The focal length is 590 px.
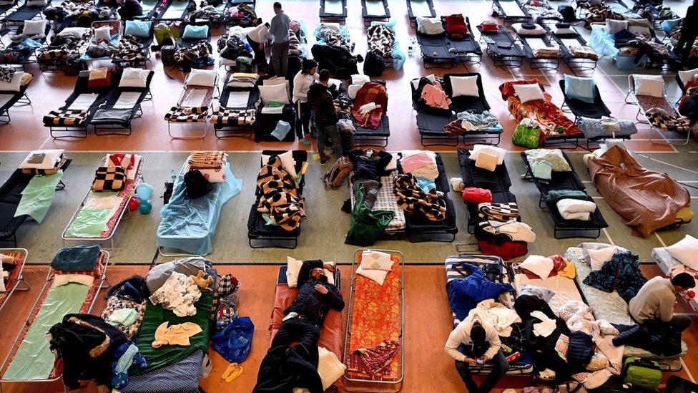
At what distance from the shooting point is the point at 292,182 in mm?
9617

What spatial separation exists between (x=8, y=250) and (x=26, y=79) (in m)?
5.31

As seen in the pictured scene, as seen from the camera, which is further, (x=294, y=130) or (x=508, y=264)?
(x=294, y=130)

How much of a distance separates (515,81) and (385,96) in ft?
9.36

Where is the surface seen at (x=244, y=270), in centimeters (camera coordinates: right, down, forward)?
(-155, 110, 867)

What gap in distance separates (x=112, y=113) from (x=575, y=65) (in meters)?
10.8

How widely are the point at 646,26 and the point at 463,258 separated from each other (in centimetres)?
1043

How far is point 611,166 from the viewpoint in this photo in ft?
33.5

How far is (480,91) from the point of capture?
40.2 feet

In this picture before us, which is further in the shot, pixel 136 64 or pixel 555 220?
pixel 136 64

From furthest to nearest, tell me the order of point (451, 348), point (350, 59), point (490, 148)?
point (350, 59) > point (490, 148) > point (451, 348)

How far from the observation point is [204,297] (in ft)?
25.3

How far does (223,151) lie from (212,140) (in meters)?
0.52

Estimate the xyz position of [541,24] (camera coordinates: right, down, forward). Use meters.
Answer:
(5.16, -4.61, 15.74)

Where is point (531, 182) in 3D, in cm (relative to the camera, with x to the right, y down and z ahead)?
(327, -26, 1055)

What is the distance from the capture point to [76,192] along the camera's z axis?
10094 mm

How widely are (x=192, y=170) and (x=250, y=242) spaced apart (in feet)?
5.21

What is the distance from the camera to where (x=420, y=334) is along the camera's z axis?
25.5 ft

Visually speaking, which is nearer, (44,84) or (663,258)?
(663,258)

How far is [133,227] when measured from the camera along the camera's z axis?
30.8ft

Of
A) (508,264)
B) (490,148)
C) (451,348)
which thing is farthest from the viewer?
(490,148)

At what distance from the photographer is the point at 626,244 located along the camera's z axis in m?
9.24

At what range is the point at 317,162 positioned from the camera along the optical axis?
10930 millimetres
